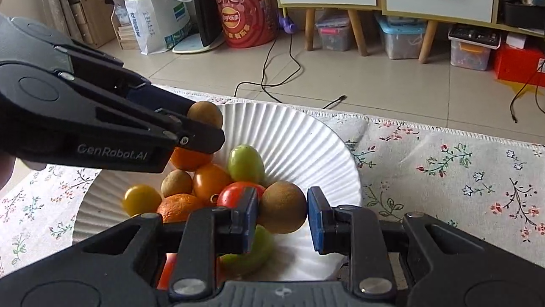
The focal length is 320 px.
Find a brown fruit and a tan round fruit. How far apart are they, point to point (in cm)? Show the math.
Brown fruit: at (205, 113), depth ≈ 19.7 cm
Tan round fruit: at (283, 207), depth ≈ 12.5 cm
Difference in the image plane ≈ 6.3 cm
Depth difference = 19.7 - 12.5 = 7.2 cm
Distance = sqrt(difference in the image plane^2 + depth difference^2) = sqrt(6.3^2 + 7.2^2) = 9.6 cm
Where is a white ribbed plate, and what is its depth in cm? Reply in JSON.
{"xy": [299, 151], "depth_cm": 23.9}
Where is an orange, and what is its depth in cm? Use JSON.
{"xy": [174, 208], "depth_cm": 19.9}
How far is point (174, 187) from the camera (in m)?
0.221
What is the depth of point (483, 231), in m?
0.183
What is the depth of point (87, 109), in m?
0.102
